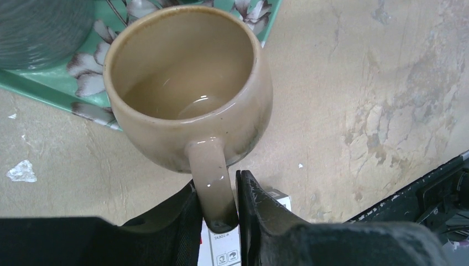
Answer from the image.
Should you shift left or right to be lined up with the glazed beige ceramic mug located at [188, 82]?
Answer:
left
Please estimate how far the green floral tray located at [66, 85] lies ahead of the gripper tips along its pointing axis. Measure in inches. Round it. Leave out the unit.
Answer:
3
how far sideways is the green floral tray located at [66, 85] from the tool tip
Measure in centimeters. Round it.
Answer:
12 to the left
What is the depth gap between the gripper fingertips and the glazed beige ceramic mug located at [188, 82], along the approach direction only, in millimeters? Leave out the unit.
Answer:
47
